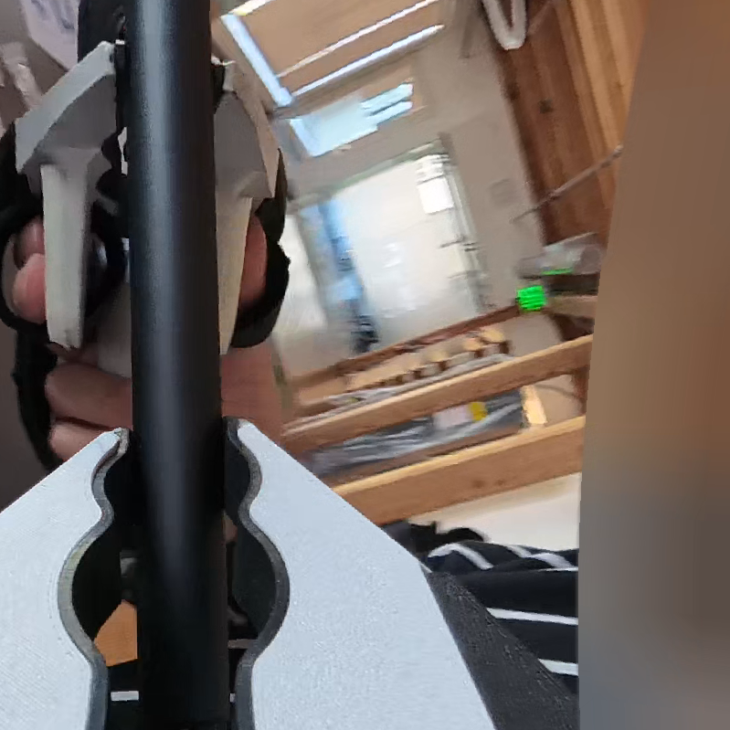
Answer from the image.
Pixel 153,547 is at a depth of 12 cm.
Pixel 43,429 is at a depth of 25 cm.
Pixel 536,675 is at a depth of 8 cm.
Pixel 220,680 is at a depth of 12 cm.
